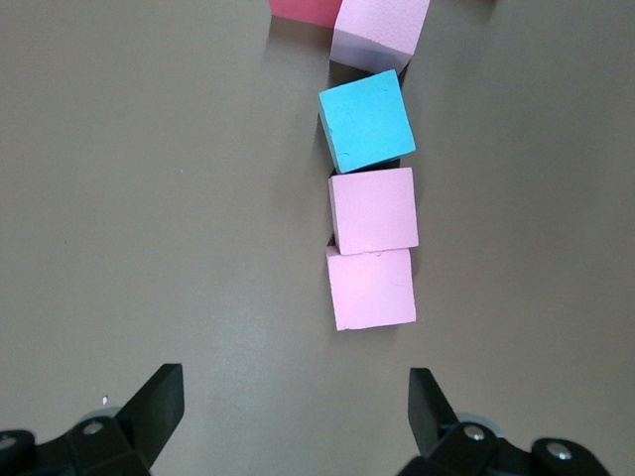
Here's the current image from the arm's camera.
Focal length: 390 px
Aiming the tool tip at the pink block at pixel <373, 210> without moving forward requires 5.0 cm right and 7.5 cm up.
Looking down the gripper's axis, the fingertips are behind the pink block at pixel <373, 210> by 13.1 cm.
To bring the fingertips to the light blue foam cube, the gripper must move 4.1 cm right, 14.6 cm up and 13.3 cm forward.
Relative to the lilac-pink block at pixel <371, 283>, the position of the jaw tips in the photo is lower.
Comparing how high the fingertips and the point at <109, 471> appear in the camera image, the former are higher.
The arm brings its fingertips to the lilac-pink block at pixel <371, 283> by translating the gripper 5.0 cm right, 1.9 cm up and 13.7 cm forward.
